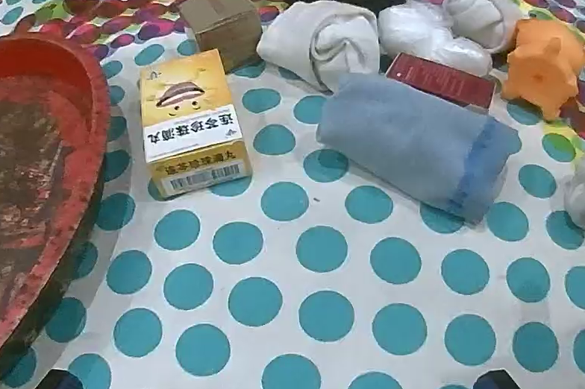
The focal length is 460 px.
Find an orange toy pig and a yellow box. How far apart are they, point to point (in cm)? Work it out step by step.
Orange toy pig: at (546, 59), depth ~ 22.8 cm
Yellow box: at (194, 144), depth ~ 22.5 cm
Difference in the image plane ~ 21.4 cm
Depth difference = 22.8 - 22.5 = 0.3 cm
Straight-line distance = sqrt(difference in the image plane**2 + depth difference**2) = sqrt(21.4**2 + 0.3**2) = 21.4 cm
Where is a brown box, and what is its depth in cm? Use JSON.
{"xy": [223, 19], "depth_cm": 26.6}
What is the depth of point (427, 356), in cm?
19.0
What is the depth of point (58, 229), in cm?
19.4
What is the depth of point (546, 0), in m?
0.341
